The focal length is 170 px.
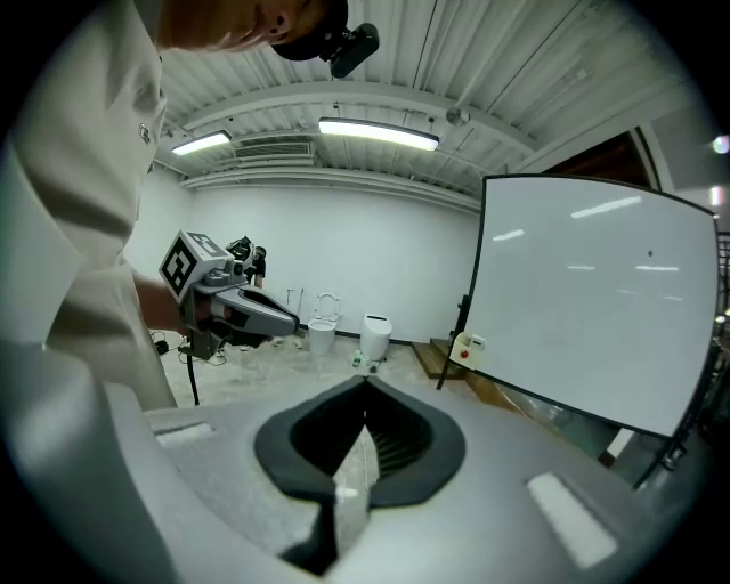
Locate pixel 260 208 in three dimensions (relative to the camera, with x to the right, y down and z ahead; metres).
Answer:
(-1.912, -1.525, 2.676)

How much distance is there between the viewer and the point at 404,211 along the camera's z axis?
272.9 cm

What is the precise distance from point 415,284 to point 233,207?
3753 millimetres

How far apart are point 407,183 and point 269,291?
286.5cm

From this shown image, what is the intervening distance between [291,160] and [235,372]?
9.389 ft

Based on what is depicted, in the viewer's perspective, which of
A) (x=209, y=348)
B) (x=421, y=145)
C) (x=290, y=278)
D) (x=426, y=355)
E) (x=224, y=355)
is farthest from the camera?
(x=290, y=278)

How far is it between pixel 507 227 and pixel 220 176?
3.95 meters

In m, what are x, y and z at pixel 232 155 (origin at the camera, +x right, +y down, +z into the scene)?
(-2.356, -2.405, 2.100)

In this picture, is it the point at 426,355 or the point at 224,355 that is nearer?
the point at 224,355

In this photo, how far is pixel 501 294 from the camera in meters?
0.61

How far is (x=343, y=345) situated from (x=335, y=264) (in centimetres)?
130.9

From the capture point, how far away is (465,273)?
288.1 cm

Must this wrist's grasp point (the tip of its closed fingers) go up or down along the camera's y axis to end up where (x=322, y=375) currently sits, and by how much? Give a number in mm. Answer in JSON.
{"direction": "down", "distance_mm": 857}

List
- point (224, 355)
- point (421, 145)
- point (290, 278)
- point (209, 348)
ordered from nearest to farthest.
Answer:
point (209, 348)
point (421, 145)
point (224, 355)
point (290, 278)

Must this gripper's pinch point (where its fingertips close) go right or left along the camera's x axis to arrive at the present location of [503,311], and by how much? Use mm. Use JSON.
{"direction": "right", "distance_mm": 577}

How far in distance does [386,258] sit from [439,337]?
1.74m

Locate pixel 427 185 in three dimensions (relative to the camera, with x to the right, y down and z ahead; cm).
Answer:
(91.9, -159.9, 226.7)

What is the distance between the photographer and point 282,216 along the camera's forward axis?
2697 mm

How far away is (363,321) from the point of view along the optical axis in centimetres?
247.1

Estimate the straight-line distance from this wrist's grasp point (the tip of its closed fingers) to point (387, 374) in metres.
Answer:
2.13

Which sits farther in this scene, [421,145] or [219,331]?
[421,145]

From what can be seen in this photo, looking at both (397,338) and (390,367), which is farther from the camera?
(397,338)

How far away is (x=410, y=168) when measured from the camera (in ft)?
7.62

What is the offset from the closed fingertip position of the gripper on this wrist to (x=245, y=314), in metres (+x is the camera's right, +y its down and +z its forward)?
(-0.130, -0.028, 0.066)

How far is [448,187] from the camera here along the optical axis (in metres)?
2.56

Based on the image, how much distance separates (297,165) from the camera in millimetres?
2225

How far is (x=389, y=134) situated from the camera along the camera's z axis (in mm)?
1319
